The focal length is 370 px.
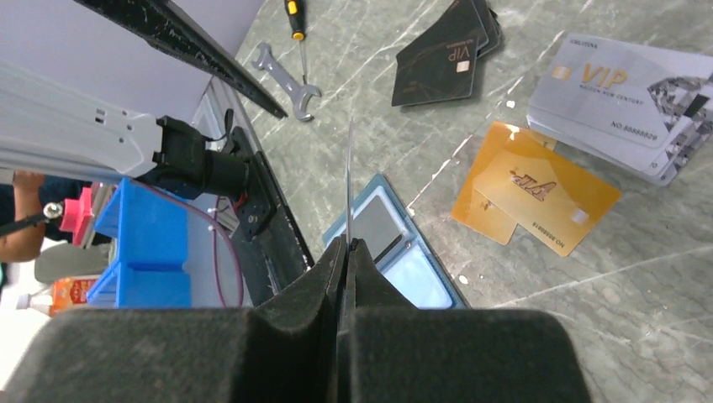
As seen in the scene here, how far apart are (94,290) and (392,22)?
2.187ft

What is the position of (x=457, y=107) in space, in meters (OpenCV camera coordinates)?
(0.083, -0.081, 0.318)

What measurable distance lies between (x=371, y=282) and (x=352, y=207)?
28.3 centimetres

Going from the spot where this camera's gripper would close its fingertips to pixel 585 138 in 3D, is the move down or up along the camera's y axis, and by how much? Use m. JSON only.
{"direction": "up", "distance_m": 0.058}

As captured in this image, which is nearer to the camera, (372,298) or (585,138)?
(372,298)

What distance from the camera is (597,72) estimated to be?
0.233 metres

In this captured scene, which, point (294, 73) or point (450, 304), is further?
point (294, 73)

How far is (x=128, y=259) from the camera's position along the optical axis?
576mm

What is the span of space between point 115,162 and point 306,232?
0.227 m

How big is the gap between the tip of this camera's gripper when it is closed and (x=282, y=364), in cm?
10.3

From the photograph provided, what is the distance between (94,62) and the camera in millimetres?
615

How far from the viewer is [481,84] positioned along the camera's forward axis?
0.306m

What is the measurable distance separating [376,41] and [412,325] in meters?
0.419

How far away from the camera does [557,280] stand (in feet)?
0.791

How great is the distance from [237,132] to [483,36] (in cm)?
41.9

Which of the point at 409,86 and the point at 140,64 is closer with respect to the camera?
the point at 409,86

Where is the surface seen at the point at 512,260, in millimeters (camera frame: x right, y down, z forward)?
(108, 44, 264)

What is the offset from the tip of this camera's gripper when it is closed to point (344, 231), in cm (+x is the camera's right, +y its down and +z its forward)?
(-1.4, 1.4, 22.7)

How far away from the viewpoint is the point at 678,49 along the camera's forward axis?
21.6 cm

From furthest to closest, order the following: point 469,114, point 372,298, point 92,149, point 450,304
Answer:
point 92,149 > point 469,114 > point 450,304 > point 372,298

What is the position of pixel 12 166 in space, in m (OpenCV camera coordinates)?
(-0.617, -0.058, 0.635)

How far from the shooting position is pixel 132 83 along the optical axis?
667mm

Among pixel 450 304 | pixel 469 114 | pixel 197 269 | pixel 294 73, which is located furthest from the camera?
pixel 197 269

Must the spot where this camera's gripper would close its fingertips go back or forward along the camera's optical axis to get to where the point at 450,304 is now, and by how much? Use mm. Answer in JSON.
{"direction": "forward", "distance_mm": 132}

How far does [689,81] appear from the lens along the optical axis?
200 mm

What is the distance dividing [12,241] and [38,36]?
112.6cm

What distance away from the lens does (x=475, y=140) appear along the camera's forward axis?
0.988ft
